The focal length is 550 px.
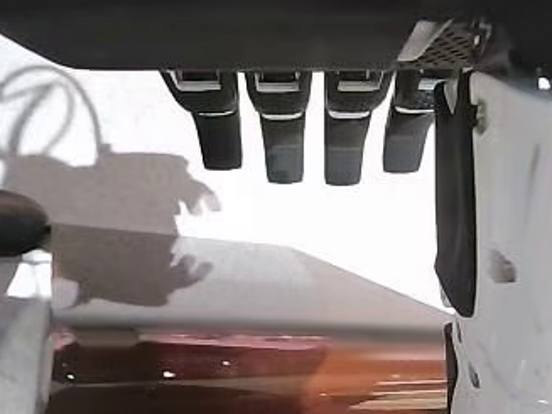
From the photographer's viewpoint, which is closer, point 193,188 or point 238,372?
point 238,372

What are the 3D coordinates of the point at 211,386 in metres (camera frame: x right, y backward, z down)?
(-0.029, -0.247, 0.081)

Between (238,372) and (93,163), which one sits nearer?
(238,372)

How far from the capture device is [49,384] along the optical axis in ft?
0.735

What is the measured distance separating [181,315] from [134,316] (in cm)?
2.3

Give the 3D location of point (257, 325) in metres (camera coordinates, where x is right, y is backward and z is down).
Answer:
(-0.009, -0.278, 0.061)

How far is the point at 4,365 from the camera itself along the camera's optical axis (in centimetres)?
54.6

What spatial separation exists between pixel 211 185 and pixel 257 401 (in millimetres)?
412

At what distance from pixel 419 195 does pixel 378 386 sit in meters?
0.511

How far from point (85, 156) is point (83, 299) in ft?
1.134

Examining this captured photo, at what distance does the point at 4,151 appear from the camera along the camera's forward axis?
0.570m

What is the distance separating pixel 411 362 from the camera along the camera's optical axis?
29.6 centimetres

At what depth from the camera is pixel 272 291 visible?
0.368 metres

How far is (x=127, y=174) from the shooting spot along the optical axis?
2.010ft

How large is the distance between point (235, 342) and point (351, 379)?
6.7cm

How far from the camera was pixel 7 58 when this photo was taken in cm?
58.0

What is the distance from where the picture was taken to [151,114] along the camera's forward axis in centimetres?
62.9

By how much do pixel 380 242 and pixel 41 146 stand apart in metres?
0.423

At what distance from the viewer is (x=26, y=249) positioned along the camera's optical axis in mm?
558

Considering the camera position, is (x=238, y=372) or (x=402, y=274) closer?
(x=238, y=372)

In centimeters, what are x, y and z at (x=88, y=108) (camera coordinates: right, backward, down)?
(-19.9, -60.4, -10.4)
